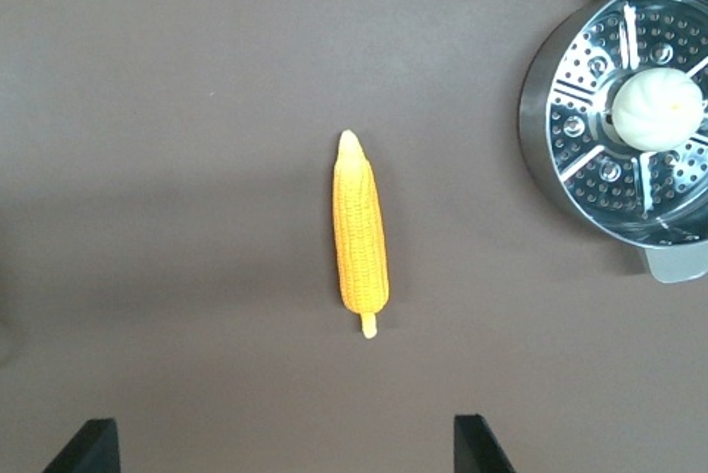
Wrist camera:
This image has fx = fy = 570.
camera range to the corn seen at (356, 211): 0.552m
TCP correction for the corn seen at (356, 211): 0.044m right, then 0.020m up
